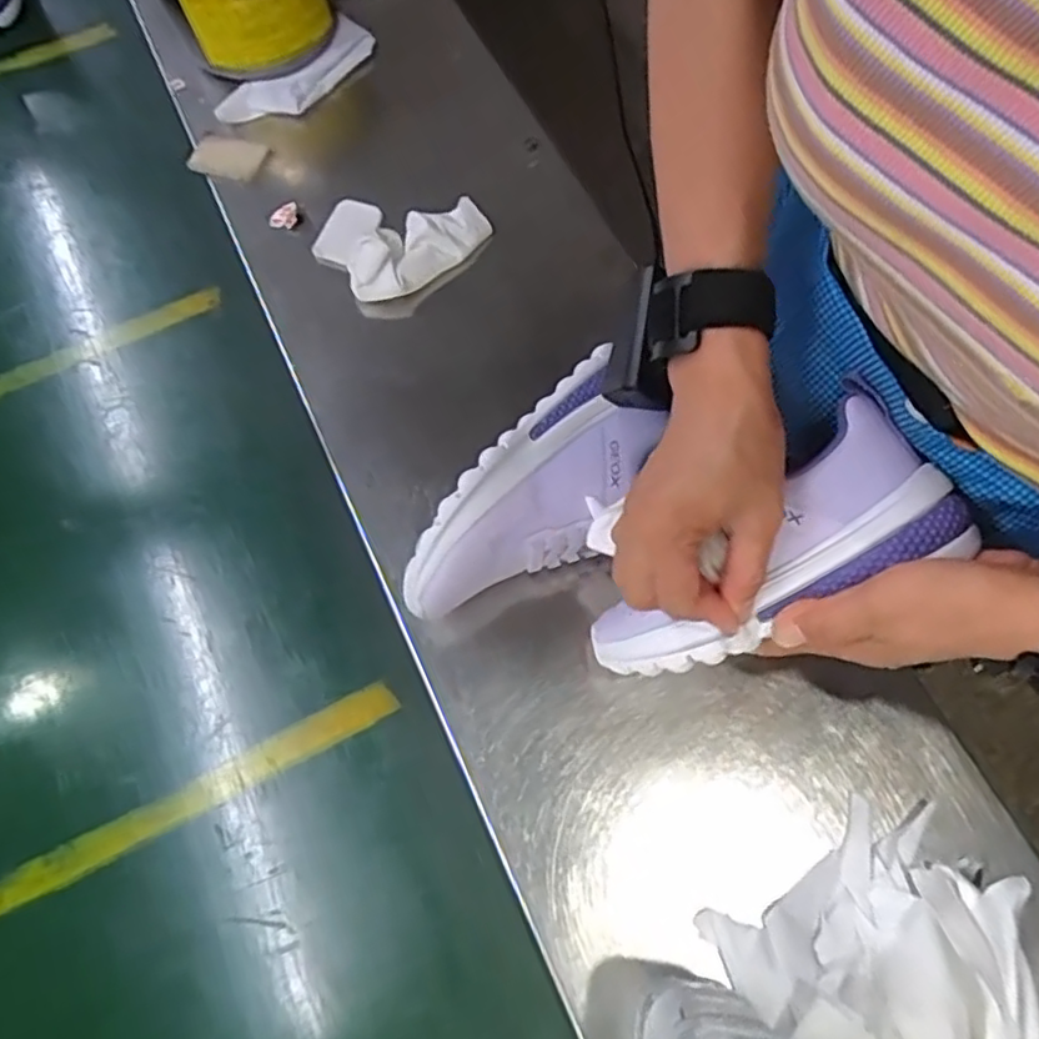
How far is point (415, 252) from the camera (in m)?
0.574
